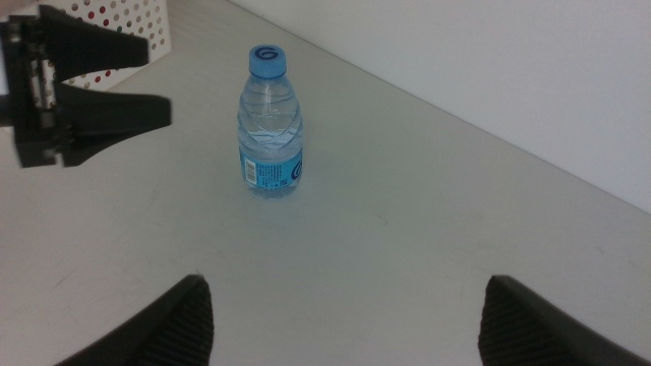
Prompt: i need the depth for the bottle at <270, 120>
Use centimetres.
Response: 41.9 cm, roughly.

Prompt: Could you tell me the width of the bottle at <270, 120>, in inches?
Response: 2.4 in, roughly.

